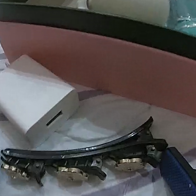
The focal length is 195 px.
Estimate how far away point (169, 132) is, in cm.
11.0
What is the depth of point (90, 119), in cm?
11.9
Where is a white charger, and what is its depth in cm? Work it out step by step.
Position in the image: (32, 97)
Opposite edges: (8, 119), (56, 76)
Span in pixels = √((56 − 8)² + (119 − 76)²) = 64 px
Actual span ≈ 3.8 cm
Distance from the camera = focal length × actual span ÷ span in pixels = 195 × 3.8 ÷ 64 = 11.6 cm
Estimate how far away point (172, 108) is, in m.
0.117
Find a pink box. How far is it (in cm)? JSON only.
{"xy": [144, 64], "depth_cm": 10.0}
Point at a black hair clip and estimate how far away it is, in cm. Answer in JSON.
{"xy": [81, 159], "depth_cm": 9.8}
